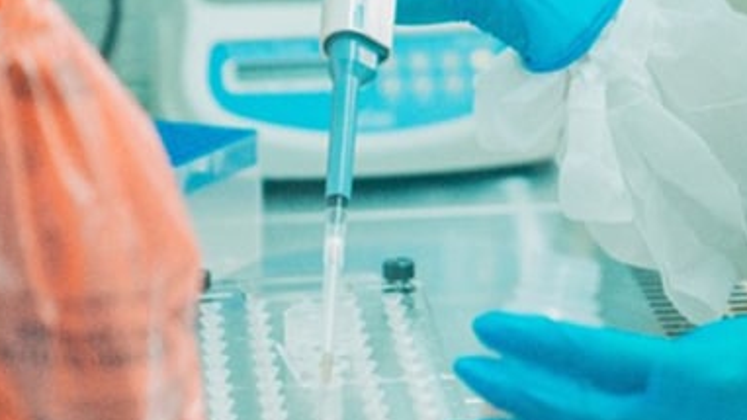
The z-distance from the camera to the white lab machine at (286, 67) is 160 centimeters.
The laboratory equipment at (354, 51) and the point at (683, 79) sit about 18 centimeters from each other.
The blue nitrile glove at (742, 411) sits 108 centimeters from the camera.
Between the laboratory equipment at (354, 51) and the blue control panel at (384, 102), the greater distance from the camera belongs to the blue control panel.
